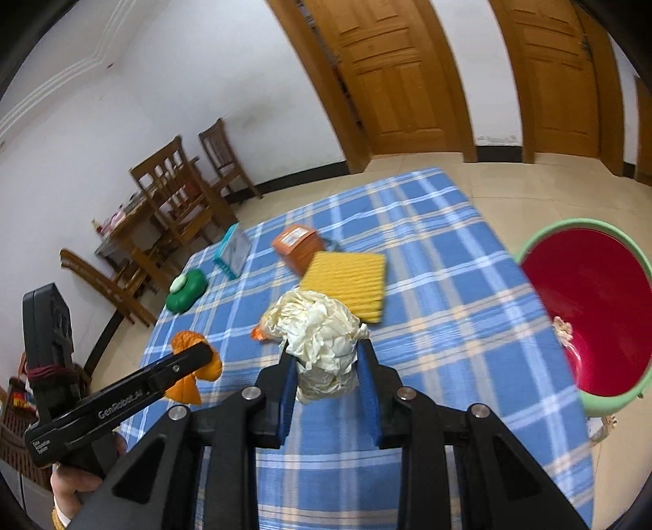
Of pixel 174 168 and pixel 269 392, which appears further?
pixel 174 168

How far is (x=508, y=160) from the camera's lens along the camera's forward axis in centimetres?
120.6

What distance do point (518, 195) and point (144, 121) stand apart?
138.70 inches

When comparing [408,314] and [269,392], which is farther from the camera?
[408,314]

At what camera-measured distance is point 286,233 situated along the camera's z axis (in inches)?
11.68

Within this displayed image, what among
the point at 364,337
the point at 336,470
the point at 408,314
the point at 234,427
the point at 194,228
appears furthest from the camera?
the point at 194,228

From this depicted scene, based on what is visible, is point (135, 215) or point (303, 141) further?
point (303, 141)

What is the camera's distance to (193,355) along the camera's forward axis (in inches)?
6.57

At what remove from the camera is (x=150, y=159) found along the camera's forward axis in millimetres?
981

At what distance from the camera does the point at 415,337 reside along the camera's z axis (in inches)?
7.80

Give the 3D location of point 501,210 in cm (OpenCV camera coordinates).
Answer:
(86.9, -36.0, 98.4)

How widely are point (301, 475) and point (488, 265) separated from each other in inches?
9.88

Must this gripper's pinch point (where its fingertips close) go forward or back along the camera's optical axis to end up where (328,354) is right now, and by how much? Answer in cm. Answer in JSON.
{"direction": "back", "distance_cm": 2.0}

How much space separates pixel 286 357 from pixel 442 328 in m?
0.143

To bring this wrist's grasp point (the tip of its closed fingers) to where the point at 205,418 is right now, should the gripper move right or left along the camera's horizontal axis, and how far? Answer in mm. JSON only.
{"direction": "left", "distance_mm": 41}

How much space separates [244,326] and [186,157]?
145.8 cm

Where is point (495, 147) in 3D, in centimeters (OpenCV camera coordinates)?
(111.6, -89.8, 119.2)

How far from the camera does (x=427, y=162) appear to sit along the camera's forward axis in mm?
1566

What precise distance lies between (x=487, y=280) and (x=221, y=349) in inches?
11.96

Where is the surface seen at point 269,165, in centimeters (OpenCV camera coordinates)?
(-52.6, -107.8, 206.8)

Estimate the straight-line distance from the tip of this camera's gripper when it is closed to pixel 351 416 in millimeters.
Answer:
82

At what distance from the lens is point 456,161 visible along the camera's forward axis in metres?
1.438

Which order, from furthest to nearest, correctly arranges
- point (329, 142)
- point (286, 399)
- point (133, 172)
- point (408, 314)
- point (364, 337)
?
point (329, 142), point (133, 172), point (408, 314), point (364, 337), point (286, 399)

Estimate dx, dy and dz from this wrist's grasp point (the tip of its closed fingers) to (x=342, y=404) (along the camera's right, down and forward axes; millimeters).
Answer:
(12, 60, 54)

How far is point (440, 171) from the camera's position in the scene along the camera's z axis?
1.190ft

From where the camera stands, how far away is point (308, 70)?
1259mm

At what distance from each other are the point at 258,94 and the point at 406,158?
4.231 ft
